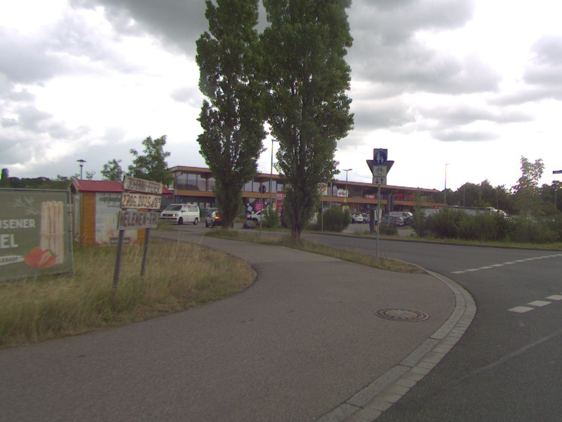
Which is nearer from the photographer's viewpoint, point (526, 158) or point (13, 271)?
point (13, 271)

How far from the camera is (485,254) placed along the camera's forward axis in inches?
566

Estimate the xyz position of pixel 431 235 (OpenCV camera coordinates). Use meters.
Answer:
(8.44, 1.32, 23.22)

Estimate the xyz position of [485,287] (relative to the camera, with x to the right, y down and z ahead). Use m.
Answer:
(4.09, 1.46, 8.19)

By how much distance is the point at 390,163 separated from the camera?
12.2 metres

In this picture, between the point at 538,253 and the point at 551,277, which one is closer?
the point at 551,277

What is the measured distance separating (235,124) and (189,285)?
16673mm

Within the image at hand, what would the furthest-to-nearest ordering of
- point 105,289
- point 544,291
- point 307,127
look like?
1. point 307,127
2. point 544,291
3. point 105,289

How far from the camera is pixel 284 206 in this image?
58.7ft

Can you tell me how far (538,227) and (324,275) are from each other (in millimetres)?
18670

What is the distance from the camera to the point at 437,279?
920cm

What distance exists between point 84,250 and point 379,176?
9.84 metres

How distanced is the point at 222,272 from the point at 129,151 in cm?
2740

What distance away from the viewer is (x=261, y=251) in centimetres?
1384

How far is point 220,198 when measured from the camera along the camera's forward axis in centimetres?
2353

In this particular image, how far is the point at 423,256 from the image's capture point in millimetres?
14283

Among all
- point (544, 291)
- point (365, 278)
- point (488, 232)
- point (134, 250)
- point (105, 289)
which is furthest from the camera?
point (488, 232)

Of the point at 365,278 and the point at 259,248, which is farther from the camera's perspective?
the point at 259,248

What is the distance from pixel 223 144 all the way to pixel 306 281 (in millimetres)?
15672

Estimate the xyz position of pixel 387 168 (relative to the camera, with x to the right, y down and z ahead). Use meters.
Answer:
(3.09, -1.17, 12.14)

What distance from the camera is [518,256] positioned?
13.9 m

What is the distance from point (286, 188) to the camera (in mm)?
17624

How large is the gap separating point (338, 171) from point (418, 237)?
7835 mm
